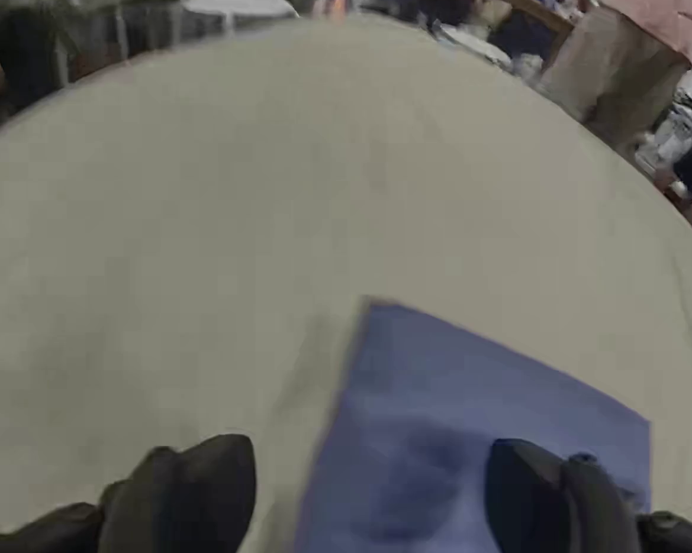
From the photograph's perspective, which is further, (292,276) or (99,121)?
(99,121)

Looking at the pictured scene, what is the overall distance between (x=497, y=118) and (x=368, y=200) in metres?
0.340

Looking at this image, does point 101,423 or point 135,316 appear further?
point 135,316

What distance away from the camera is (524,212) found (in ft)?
1.001

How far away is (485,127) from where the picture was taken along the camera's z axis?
410mm

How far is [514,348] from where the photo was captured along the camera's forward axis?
204mm

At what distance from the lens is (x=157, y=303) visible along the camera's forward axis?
17.0cm

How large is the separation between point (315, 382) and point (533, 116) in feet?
2.038

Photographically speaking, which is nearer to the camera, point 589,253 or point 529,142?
point 589,253

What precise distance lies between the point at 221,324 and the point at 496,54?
4.649 feet

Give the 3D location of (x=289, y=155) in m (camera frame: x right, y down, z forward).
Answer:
(-0.049, -0.102, 0.272)

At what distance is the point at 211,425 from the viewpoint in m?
0.139

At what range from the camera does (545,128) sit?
50.0cm

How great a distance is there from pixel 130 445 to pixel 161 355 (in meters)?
0.048

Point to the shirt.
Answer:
(464, 431)

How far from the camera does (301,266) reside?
20.5 centimetres

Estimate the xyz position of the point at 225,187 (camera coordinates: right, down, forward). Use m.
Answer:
(-0.089, -0.066, 0.234)

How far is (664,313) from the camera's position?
0.917ft
